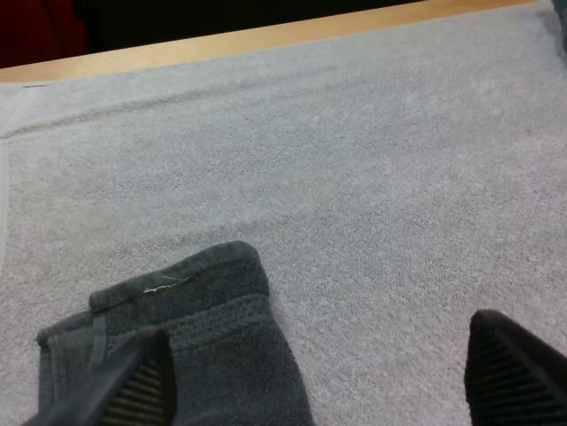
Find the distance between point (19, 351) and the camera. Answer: About 315 mm.
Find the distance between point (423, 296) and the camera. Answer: About 311 mm.
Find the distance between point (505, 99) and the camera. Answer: About 408 mm.
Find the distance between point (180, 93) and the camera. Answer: About 461 mm.
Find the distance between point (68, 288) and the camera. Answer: About 340 mm.
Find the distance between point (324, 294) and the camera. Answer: About 318 mm.
